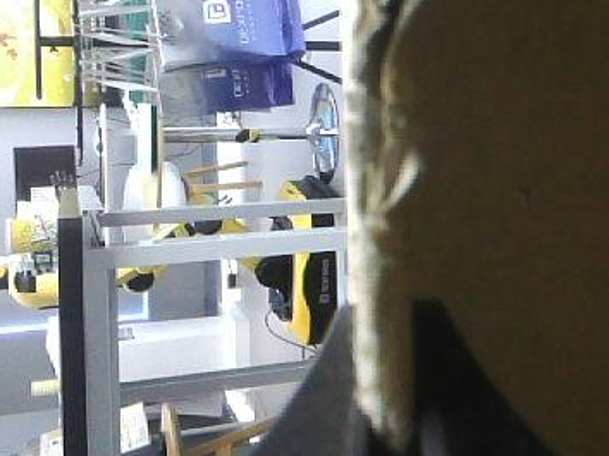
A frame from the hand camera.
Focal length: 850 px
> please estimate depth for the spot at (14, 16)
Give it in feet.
13.7 ft
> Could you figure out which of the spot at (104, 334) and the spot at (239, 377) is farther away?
The spot at (239, 377)
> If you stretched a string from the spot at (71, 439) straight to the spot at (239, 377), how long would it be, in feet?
3.3 ft
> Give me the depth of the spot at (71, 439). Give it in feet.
5.7 ft
